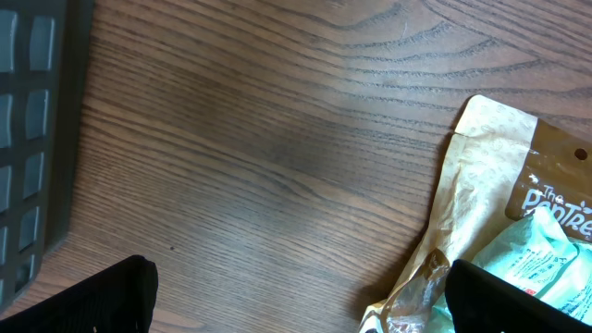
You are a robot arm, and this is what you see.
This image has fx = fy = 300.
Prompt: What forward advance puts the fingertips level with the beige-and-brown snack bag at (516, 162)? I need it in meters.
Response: 0.100 m

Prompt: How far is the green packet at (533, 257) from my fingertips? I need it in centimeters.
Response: 14.3 cm

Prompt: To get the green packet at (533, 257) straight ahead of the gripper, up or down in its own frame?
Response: down

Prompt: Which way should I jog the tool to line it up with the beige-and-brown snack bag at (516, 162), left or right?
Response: right

